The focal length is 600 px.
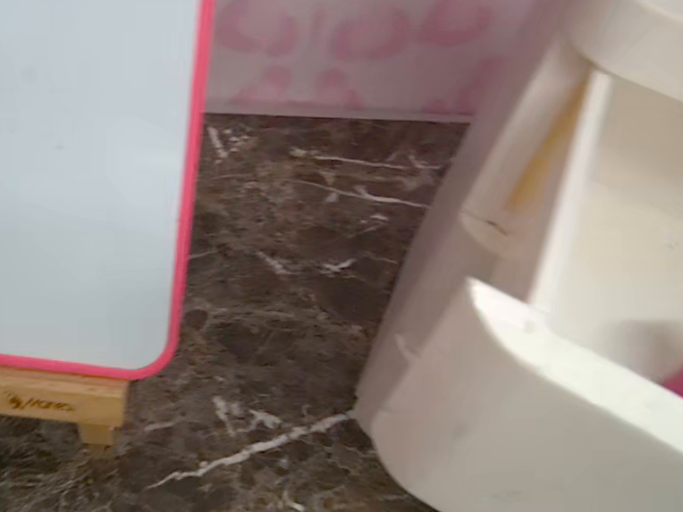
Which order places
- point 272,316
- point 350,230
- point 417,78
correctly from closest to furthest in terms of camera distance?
point 272,316 → point 350,230 → point 417,78

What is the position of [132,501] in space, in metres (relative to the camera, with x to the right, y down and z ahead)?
(-0.115, 0.127, 0.302)

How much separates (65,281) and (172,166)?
7.1cm

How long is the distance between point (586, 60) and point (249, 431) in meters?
0.24

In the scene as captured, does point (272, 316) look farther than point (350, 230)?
No

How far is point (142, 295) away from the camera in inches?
10.78

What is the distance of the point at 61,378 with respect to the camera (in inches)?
11.06

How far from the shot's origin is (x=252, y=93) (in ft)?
1.89

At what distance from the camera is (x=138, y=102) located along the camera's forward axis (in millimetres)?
242

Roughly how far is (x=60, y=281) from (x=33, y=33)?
0.319 ft

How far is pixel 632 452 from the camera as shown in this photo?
0.14 metres

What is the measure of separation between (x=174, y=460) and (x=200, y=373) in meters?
0.06

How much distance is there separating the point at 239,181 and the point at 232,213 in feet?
0.12

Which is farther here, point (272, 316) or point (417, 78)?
point (417, 78)

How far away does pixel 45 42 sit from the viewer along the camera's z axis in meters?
0.23

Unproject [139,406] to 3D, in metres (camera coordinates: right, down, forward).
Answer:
(-0.123, 0.085, 0.341)

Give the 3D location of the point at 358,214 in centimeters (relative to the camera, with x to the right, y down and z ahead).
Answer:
(0.9, -2.8, 51.1)

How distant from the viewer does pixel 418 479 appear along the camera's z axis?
0.619 ft

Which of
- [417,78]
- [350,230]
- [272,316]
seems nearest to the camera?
[272,316]

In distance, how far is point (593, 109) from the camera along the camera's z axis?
0.21 metres

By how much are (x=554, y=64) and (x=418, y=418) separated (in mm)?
129

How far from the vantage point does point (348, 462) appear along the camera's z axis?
0.36m
